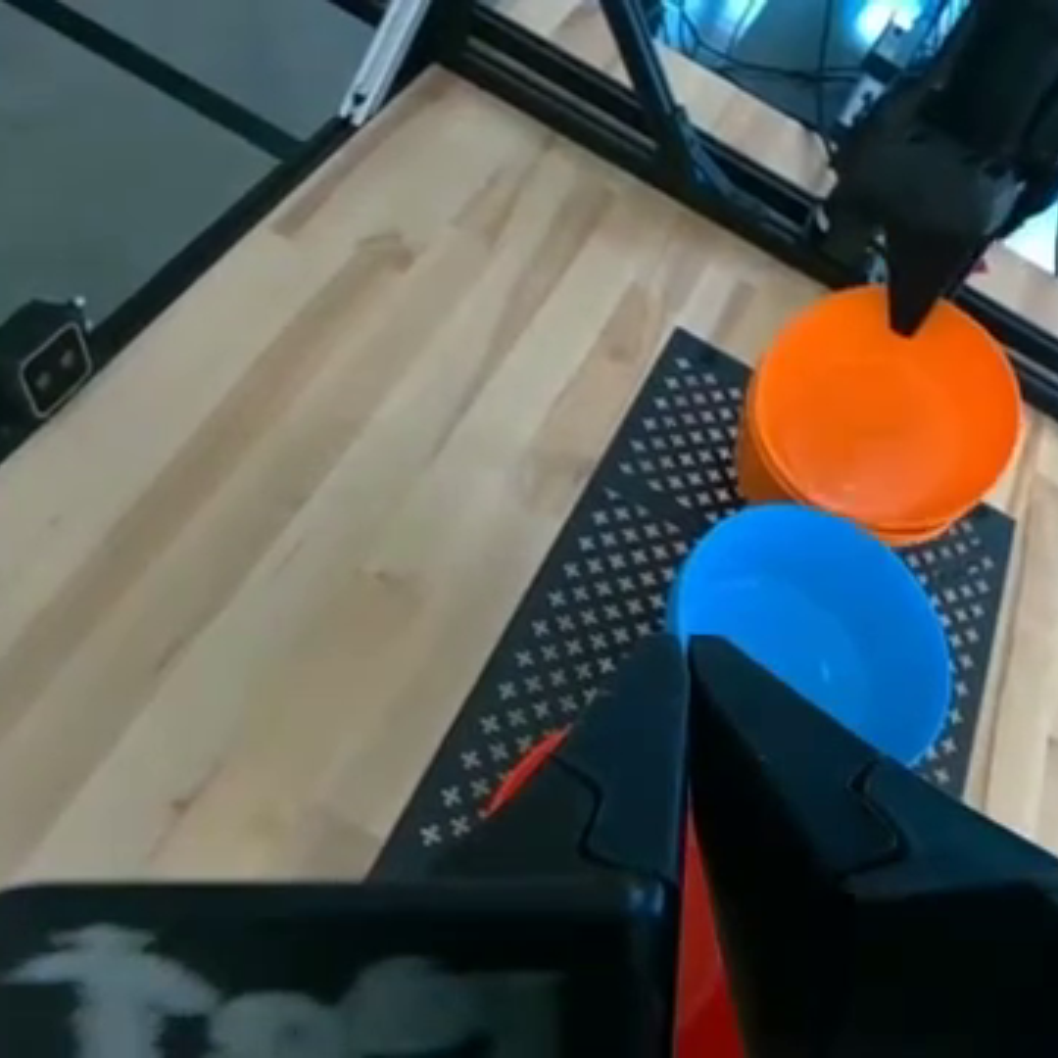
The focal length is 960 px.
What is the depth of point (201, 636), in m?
0.49
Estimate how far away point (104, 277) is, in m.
1.55
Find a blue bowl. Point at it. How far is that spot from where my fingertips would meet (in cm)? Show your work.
Where the fingertips would meet: at (709, 690), depth ~ 10.9 cm
Blue bowl: at (792, 586), depth ~ 42.7 cm
Ahead = object depth - fingertip depth = 42.7 - 10.9 = 31.8 cm
Right of the fingertips ~ 6.7 cm
Down from the fingertips ~ 0.8 cm
Total distance = sqrt(ahead**2 + right**2 + down**2) = sqrt(31.8**2 + 6.7**2 + 0.8**2) = 32.5 cm
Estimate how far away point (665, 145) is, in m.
0.76
